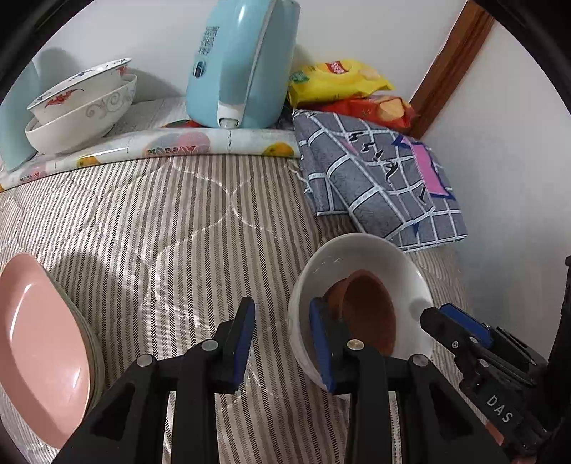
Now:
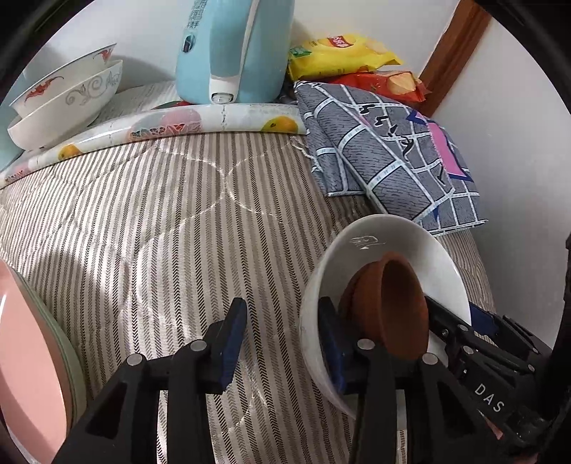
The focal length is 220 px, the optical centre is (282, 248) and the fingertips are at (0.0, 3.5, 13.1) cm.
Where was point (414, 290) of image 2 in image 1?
[383, 301]
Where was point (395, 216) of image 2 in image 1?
[368, 235]
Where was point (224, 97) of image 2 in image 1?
[230, 123]
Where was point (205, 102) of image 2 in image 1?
[213, 126]
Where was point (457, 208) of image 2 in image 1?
[437, 224]
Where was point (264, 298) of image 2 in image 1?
[261, 300]
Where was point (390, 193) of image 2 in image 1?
[367, 215]
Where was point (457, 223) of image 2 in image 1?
[437, 238]
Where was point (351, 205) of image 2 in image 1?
[336, 222]
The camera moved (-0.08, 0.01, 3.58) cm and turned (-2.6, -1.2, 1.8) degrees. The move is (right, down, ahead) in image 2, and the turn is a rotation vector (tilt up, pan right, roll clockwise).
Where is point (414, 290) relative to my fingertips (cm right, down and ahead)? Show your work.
Match in image 1: (383, 301)
Lens distortion: too large to triangulate
Depth ≈ 12.0 cm
Right of the camera ≈ 8.5 cm
Down from the camera ≈ 2.7 cm
Offset = (right, down, depth) − fingertips = (8.5, 2.7, 12.0) − (0.0, 3.5, 13.1) = (8.5, -0.8, -1.1) cm
Between the fingers? no
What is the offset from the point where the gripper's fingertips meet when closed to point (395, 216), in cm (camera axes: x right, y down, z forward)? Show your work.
Match in image 1: (368, 235)
Lens distortion: too large to triangulate
Depth ≈ 11.9 cm
Right of the camera ≈ 6.9 cm
Down from the camera ≈ -1.9 cm
Offset = (right, down, depth) − fingertips = (6.9, -1.9, 11.9) − (0.0, 3.5, 13.1) = (6.9, -5.4, -1.2) cm
Between the fingers? no
